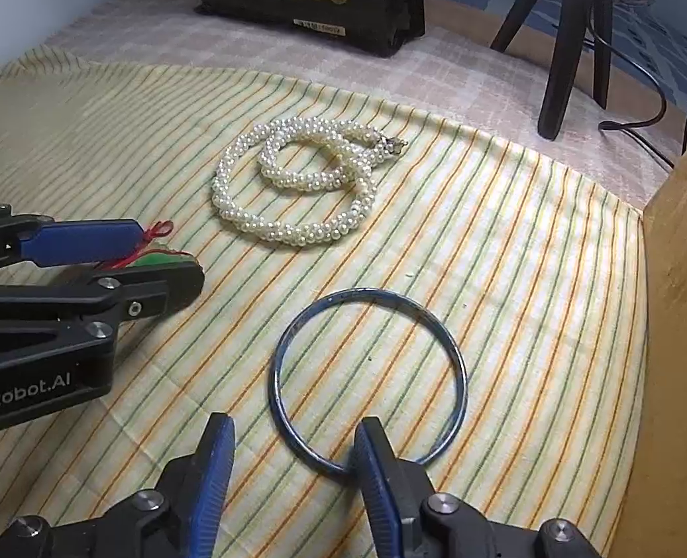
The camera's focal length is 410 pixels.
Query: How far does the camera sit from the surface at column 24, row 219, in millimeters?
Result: 126 millimeters from the camera.
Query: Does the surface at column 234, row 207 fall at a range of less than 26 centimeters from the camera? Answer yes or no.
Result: yes
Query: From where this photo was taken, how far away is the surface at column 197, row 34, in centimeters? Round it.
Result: Around 30 centimeters.
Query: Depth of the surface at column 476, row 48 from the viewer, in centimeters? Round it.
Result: It's 30 centimeters away.
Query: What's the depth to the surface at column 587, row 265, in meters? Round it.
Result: 0.17 meters or so.
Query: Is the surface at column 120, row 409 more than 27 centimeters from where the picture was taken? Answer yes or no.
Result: no
